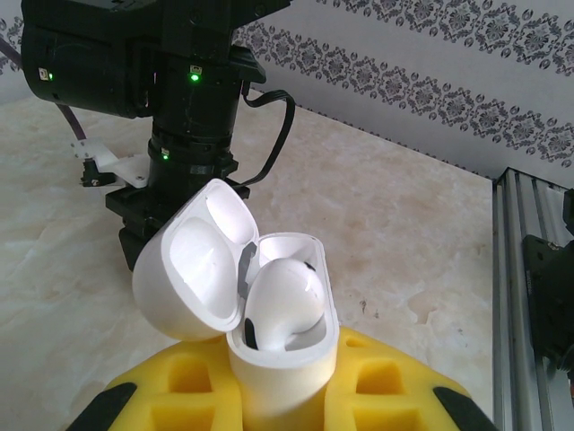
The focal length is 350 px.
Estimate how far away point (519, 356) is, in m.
0.342
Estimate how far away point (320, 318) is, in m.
0.069
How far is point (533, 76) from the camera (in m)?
0.561
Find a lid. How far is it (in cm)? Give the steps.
Location: (190, 271)
Edge pixels: (163, 228), (241, 306)
Size in the image = sqrt((241 - 163)**2 + (306 - 228)**2) = 110 px
Actual size ~ 2.2 cm
Distance from the camera = focal length * actual size / size in the image = 350 * 2.2 / 110 = 7.0 cm
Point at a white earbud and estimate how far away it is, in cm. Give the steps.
Location: (285, 298)
Edge pixels: (285, 259), (285, 341)
Size in the image = 341 - 259 = 82 px
Actual size ~ 1.5 cm
Distance from the camera = focal length * actual size / size in the image = 350 * 1.5 / 82 = 6.4 cm
